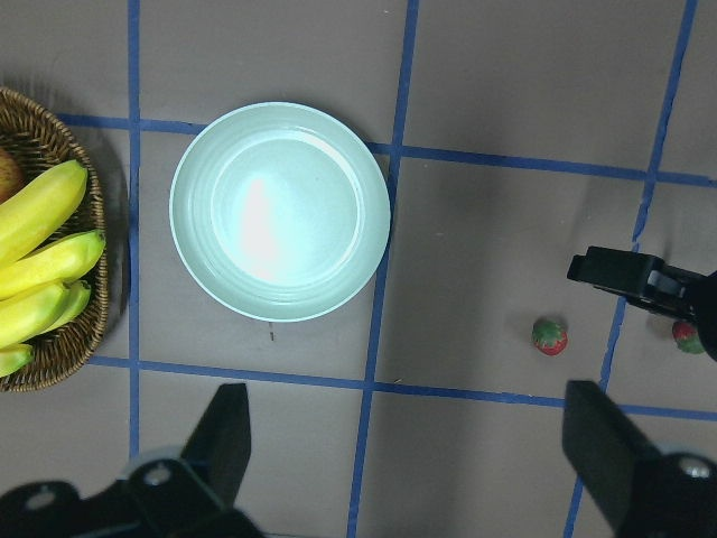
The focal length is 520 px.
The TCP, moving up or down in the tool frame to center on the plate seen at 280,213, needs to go 2.0 cm up.
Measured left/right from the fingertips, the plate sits 9.9 cm left.
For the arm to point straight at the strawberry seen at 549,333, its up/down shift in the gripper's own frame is 9.1 cm down.
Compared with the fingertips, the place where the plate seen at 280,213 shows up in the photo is higher.
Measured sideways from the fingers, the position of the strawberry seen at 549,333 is 15.2 cm right.
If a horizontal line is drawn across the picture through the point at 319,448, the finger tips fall above it.
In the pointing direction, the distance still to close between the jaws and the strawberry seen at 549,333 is 32.4 cm.
